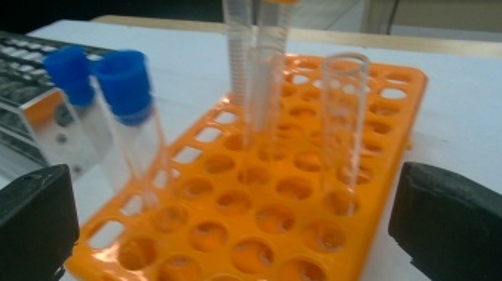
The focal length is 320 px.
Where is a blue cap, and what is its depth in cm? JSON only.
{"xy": [65, 62], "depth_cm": 11.6}
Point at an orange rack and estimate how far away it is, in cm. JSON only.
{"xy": [233, 277], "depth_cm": 12.9}
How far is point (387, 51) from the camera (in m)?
0.370
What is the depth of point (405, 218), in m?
0.080
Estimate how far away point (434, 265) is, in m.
0.074
